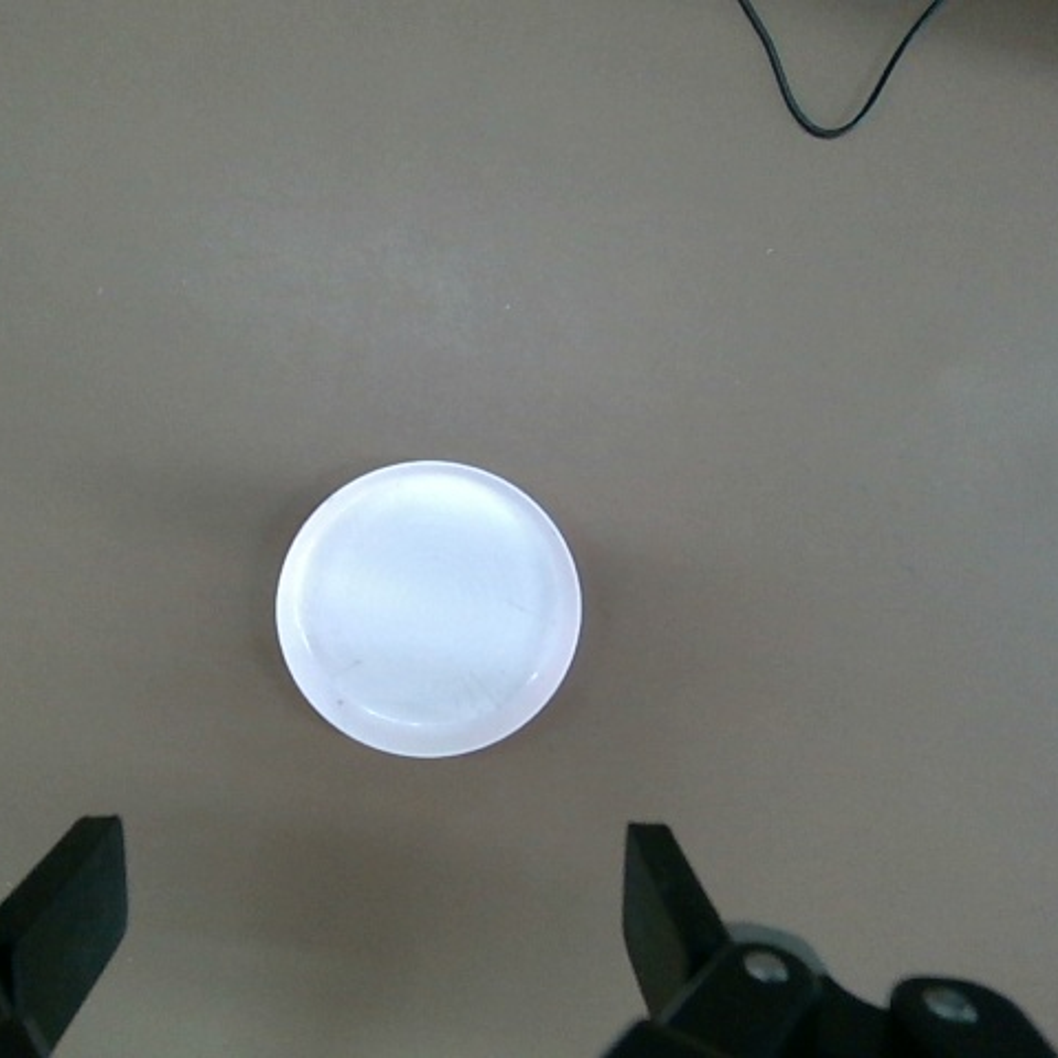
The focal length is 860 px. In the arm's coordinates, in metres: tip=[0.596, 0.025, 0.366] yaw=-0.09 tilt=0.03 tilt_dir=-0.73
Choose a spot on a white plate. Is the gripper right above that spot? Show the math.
White plate: at (426, 585)
Where the gripper would land: (403, 551)
Offset right in the picture ≈ 0.014 m
Offset up in the picture ≈ -0.022 m
Picture right, in the arm's axes = (cos(yaw), sin(yaw)) = (cos(-0.09), sin(-0.09)) = (0.996, -0.090)
Picture up, in the arm's axes = (-sin(yaw), cos(yaw)) = (0.090, 0.996)
Move = offset right × picture right + offset up × picture up = 0.014 × (0.996, -0.090) + (-0.022) × (0.090, 0.996) = (0.012, -0.023) m
Target = tip + move = (0.596, 0.025) + (0.012, -0.023) = (0.608, 0.002) m
Length of the move = √(0.012² + (-0.023)²) = 0.026 m
Lined up (within 0.02 m)? 0.026 ≥ 0.02, so no
